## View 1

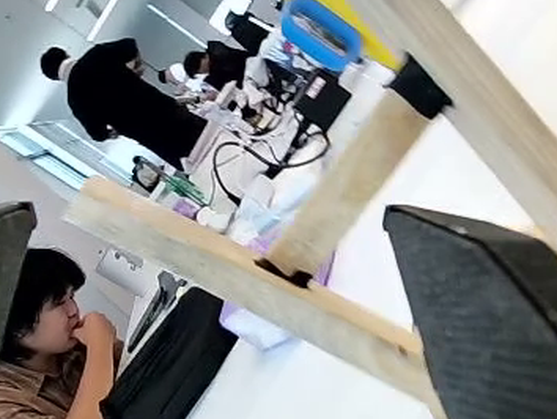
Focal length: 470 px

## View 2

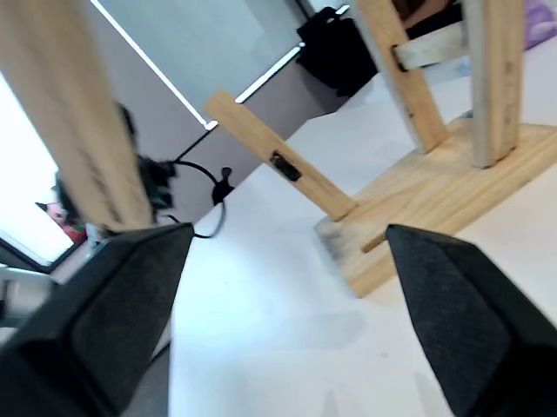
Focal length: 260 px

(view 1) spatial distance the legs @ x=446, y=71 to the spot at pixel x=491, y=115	2.1 centimetres.
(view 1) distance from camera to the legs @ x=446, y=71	15.8 centimetres.
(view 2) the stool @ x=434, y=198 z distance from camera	26.5 centimetres.
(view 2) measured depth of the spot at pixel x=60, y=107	14.4 centimetres.
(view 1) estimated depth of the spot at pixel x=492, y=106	16.3 centimetres.
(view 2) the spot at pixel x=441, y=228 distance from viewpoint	23.7 centimetres.
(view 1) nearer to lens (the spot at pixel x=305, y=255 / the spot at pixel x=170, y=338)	The spot at pixel x=305, y=255.
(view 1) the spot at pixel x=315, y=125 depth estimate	68.8 centimetres.
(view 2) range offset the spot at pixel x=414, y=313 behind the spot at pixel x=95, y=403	2.8 centimetres.
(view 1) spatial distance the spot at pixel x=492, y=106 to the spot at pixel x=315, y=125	53.3 centimetres.
